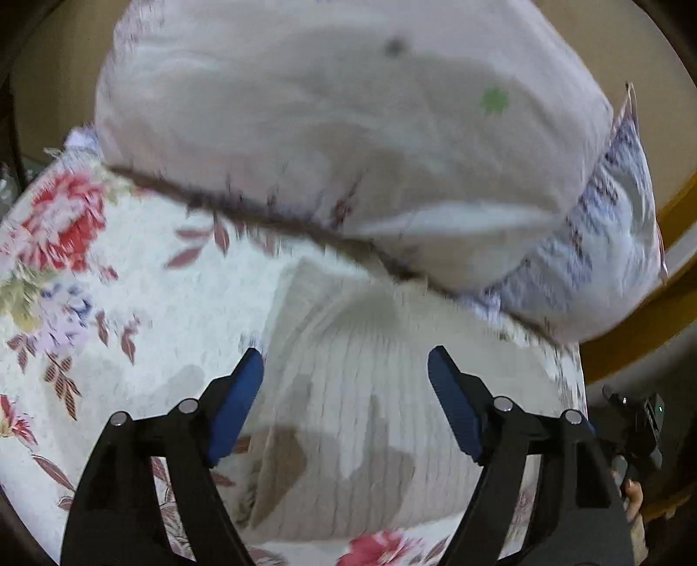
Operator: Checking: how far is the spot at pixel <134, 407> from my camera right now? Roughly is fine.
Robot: 12 centimetres.
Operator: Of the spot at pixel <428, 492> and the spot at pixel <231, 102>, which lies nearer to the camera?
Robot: The spot at pixel <231, 102>.
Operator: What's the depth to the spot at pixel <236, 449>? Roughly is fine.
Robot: 14 centimetres.
